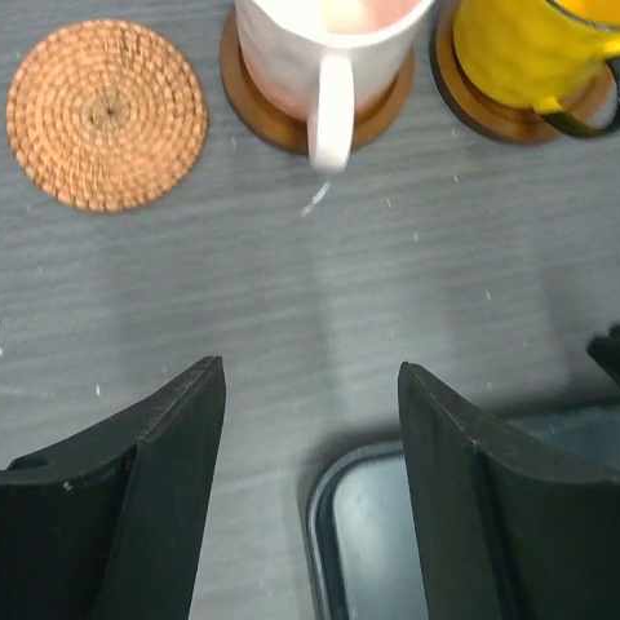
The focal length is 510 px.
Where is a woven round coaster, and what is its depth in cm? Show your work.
Location: (107, 113)
Edge pixels: (10, 139), (201, 91)
Size in pixels = sqrt((201 - 10)**2 + (139 - 91)**2) = 197 px
True size ~ 10.5 cm
Depth = focal length * true size / size in pixels = 510 * 10.5 / 197 = 27.2 cm
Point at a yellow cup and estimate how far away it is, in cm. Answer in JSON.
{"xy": [530, 52], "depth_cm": 23.4}
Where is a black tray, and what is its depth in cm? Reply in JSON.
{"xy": [366, 575], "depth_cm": 28.0}
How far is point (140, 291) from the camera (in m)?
0.277
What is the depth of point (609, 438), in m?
0.296
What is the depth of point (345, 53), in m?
0.197
